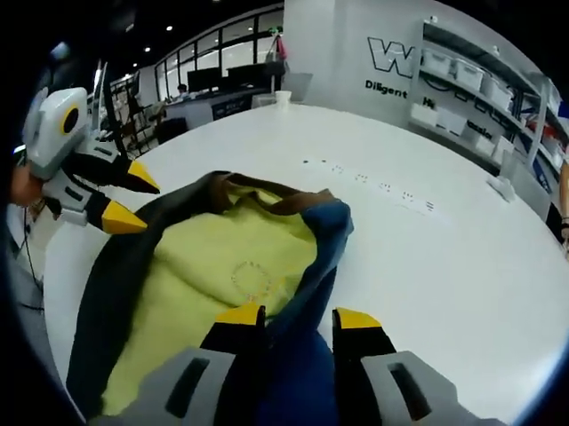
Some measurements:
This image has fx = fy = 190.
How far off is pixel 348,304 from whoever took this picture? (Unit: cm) Approximately 14.7 cm.
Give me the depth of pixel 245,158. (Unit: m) Approximately 0.336 m.
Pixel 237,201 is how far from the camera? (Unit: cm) Approximately 21.0 cm.
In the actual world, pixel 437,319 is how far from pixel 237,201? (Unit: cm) Approximately 25.4 cm.
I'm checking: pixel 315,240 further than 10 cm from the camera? Yes.
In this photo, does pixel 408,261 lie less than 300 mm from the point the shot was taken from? Yes.
